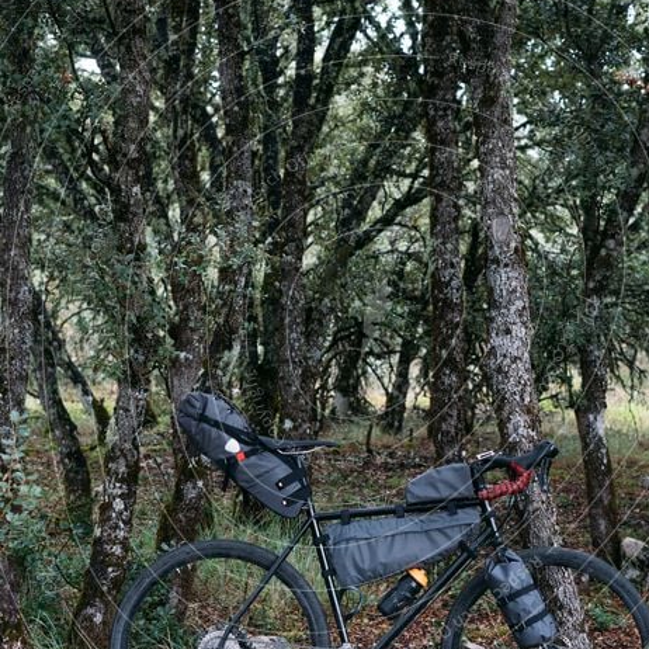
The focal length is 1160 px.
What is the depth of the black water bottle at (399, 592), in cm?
598.0
